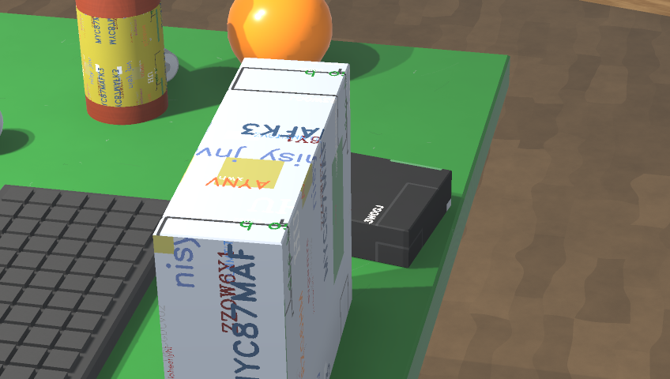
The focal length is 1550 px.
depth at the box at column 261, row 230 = 0.71 m
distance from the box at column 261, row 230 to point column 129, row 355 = 0.22 m
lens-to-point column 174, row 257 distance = 0.71 m
